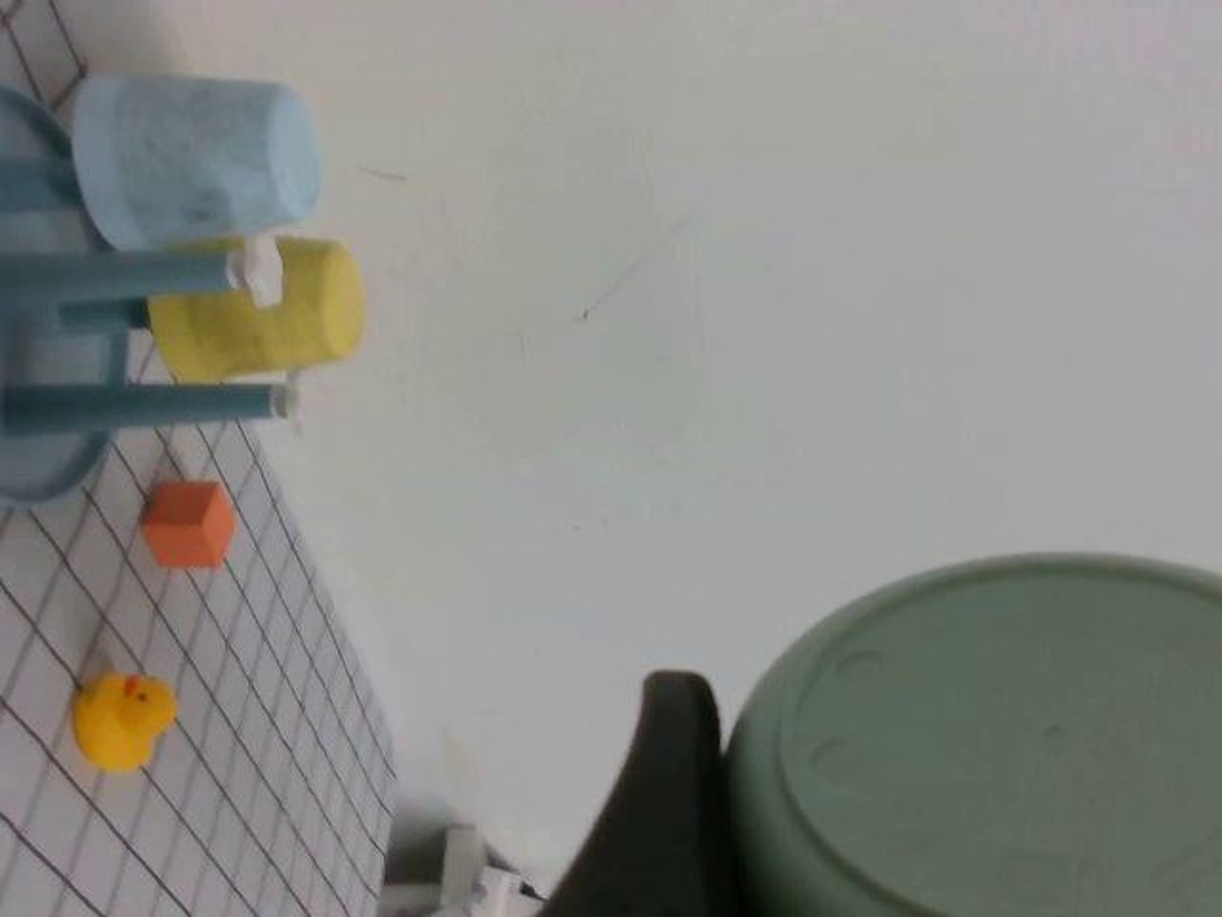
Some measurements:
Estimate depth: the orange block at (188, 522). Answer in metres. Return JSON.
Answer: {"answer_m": 0.643}
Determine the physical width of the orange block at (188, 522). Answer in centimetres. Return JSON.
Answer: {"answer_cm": 5.2}
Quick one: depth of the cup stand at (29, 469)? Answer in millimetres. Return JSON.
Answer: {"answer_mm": 551}
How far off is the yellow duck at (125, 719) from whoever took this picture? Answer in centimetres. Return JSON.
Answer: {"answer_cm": 57.0}
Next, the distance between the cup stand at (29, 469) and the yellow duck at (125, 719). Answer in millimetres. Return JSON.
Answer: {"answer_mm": 129}
